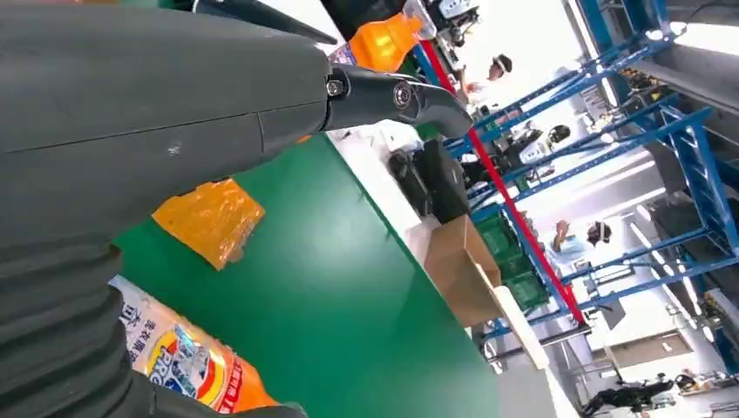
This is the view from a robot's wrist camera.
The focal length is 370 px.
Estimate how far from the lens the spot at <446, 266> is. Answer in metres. 0.956
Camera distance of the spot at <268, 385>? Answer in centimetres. 41.2
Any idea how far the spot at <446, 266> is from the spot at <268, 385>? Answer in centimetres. 62.3
